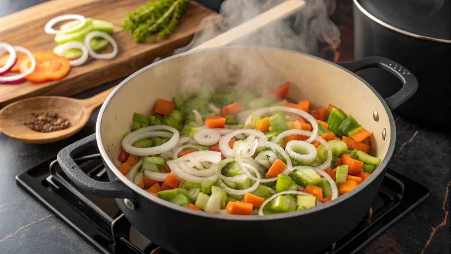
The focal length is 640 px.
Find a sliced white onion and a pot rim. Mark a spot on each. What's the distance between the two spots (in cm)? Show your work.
Sliced white onion: pixel (294, 111), depth ≈ 70.3 cm
Pot rim: pixel (242, 217), depth ≈ 50.3 cm
Gap in the image plane ≈ 10.7 cm
Depth gap = 70.3 - 50.3 = 20.0 cm
Straight-line distance = √(gap in the image plane² + depth gap²) = √(10.7² + 20.0²) = 22.7 cm
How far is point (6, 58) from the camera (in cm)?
84.7
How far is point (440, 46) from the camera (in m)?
0.660
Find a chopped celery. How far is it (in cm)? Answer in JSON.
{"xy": [305, 177], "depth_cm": 60.1}
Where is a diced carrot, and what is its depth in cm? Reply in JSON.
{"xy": [239, 207], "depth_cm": 56.7}
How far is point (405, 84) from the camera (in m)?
0.639
